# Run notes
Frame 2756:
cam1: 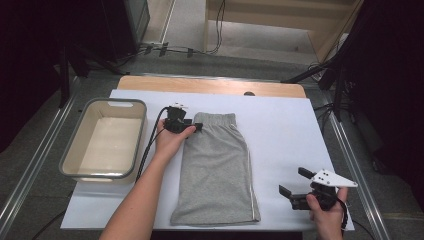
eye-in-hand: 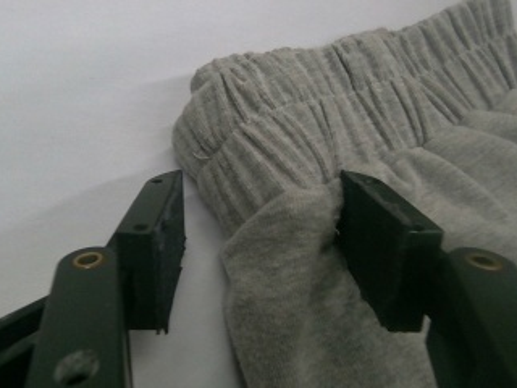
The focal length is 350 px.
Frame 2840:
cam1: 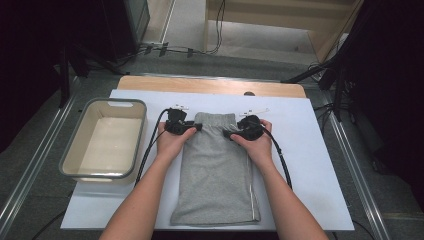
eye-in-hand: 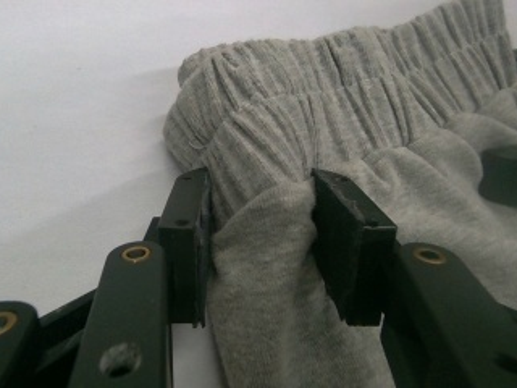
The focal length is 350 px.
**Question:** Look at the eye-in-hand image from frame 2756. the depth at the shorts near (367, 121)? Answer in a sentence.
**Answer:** Measured from the camera, the shorts near (367, 121) are 5 inches away.

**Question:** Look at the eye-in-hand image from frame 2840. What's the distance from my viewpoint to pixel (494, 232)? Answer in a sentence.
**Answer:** The depth of pixel (494, 232) is 4 inches.

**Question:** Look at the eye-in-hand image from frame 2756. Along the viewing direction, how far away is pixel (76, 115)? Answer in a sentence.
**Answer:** The photo places pixel (76, 115) at a depth of 5 inches.

